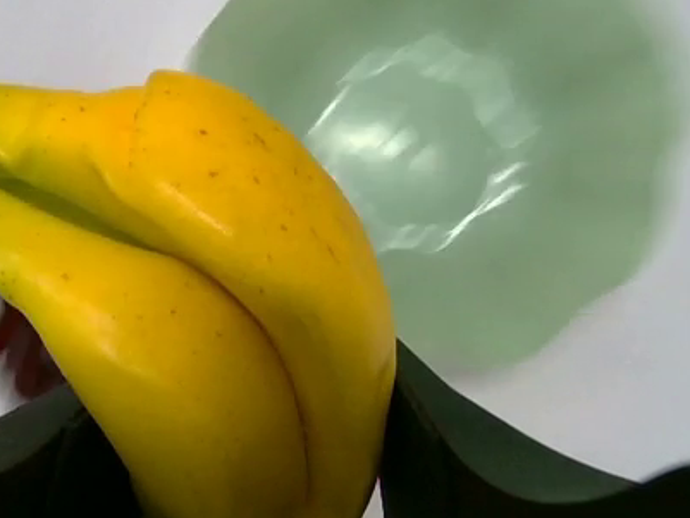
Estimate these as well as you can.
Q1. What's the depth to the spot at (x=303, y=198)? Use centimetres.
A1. 9.4 cm, roughly.

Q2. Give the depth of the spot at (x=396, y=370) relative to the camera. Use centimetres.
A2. 11.8 cm or so.

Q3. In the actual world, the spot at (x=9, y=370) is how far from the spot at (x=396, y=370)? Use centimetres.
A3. Looks like 30.6 cm.

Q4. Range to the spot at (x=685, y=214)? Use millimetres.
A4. 381 mm from the camera.

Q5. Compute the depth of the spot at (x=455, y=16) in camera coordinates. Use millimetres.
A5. I'd say 361 mm.

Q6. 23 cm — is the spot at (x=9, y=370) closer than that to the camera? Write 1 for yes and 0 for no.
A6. 0

